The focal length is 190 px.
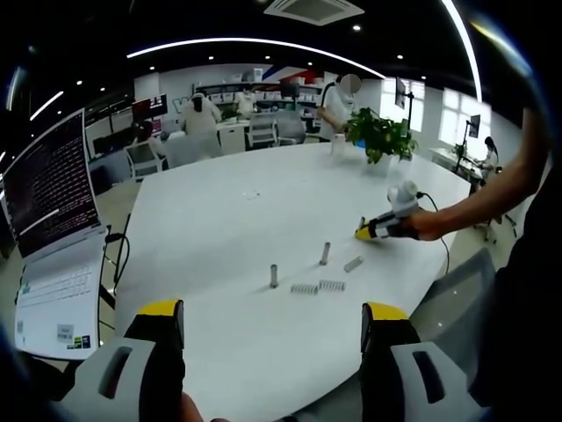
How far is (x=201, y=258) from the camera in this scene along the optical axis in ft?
1.329

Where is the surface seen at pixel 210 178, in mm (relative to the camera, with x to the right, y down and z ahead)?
(-304, -189, 804)

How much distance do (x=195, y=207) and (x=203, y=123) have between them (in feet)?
6.872

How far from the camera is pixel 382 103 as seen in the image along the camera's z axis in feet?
14.490

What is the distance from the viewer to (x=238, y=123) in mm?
3048

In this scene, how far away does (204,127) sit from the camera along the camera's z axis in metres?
2.168

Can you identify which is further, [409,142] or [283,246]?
[409,142]

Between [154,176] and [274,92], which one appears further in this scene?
[274,92]

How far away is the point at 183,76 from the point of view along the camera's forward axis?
369.3 cm

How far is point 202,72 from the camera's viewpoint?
3873 millimetres

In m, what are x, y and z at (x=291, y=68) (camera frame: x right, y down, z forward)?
(0.487, -5.018, 4.676)

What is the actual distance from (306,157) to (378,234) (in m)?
0.755

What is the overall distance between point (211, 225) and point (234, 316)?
288mm

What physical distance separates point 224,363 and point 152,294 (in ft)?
0.702

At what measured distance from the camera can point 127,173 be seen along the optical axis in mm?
3133

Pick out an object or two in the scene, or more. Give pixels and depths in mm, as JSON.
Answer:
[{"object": "pins", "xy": [274, 275], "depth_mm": 324}, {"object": "potted plant", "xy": [379, 134], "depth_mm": 700}]

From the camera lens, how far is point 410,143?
67.6 cm
